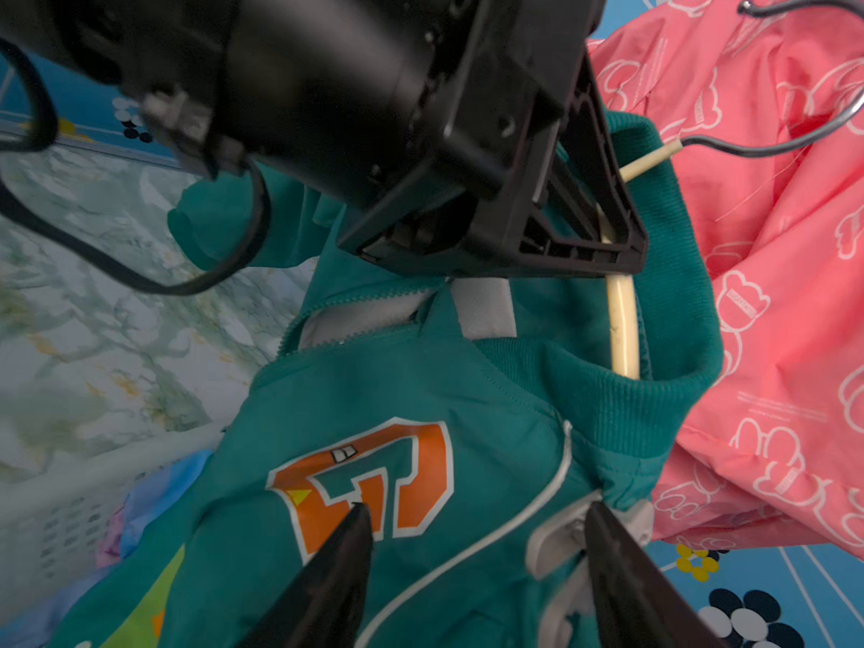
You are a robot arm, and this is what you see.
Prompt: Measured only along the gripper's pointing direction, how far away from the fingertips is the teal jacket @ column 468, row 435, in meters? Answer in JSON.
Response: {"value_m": 0.038}

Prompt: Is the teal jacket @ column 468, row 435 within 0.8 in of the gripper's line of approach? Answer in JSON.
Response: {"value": true}

